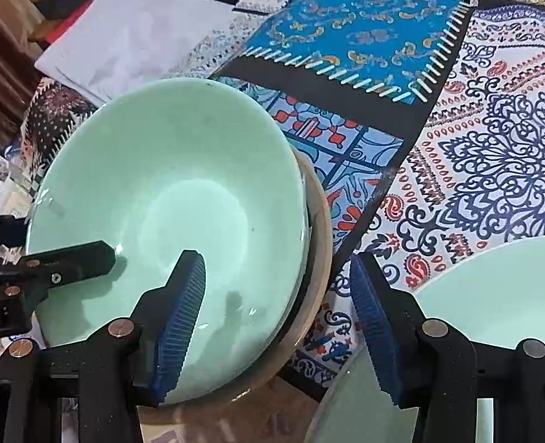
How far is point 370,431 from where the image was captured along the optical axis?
4.39 inches

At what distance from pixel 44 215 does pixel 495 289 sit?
0.721 feet

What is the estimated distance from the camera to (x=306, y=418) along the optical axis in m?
0.142

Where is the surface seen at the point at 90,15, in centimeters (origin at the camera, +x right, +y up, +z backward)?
(-40.1, 43.2, -59.1)

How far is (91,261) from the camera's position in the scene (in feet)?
0.541

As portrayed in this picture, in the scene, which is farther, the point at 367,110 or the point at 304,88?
the point at 304,88

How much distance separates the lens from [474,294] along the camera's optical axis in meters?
0.122

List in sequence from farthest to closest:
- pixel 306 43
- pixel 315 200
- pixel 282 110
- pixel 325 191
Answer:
pixel 306 43 > pixel 282 110 > pixel 325 191 > pixel 315 200

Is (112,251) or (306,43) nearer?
(112,251)

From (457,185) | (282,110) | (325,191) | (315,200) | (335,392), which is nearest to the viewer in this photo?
(335,392)

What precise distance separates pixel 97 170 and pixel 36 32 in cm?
100.1

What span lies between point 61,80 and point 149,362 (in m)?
0.676

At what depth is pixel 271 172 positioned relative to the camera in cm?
14.8

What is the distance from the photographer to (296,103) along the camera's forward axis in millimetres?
231

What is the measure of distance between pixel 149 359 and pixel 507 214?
16.7 centimetres

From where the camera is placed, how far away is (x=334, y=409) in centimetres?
11.5

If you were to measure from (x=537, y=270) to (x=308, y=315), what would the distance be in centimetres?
9.9

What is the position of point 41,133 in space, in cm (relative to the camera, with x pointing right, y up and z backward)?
(-40.5, 14.1, -50.4)

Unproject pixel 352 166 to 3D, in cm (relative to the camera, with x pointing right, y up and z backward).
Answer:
(4.6, 3.1, -19.9)

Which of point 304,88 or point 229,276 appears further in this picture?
point 304,88

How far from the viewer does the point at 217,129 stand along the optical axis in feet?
0.527

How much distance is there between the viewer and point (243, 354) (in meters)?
0.123

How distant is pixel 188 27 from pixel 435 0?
1.304ft
